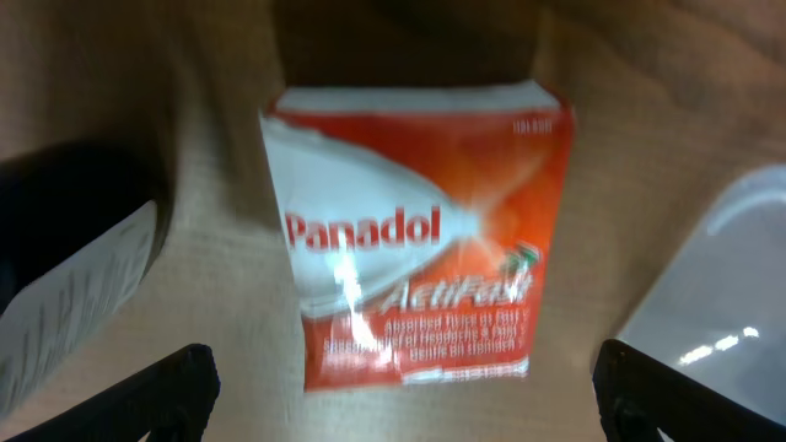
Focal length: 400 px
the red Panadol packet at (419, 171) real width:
2.6 inches
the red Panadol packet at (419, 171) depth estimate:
3.6 inches
